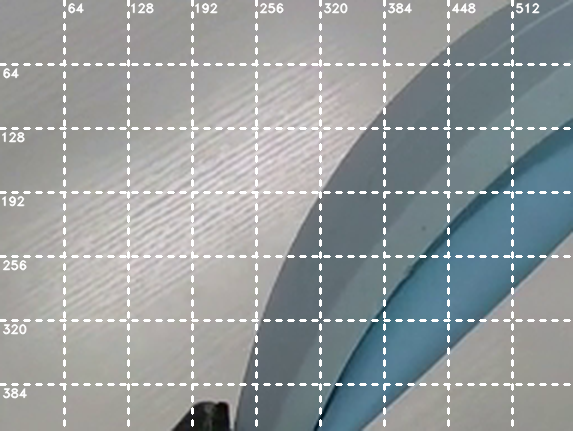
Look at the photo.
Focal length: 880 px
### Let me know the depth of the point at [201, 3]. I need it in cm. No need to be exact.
about 46 cm

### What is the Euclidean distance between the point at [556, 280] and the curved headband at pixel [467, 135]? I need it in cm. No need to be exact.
about 37 cm

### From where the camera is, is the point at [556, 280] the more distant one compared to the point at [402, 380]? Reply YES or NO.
YES

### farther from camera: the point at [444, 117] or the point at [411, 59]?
the point at [411, 59]

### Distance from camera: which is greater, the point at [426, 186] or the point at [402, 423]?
the point at [402, 423]

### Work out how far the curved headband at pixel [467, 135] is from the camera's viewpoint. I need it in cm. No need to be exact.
about 10 cm

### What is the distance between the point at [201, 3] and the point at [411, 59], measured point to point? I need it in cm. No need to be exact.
about 11 cm

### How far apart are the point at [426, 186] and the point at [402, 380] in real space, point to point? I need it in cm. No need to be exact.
about 3 cm

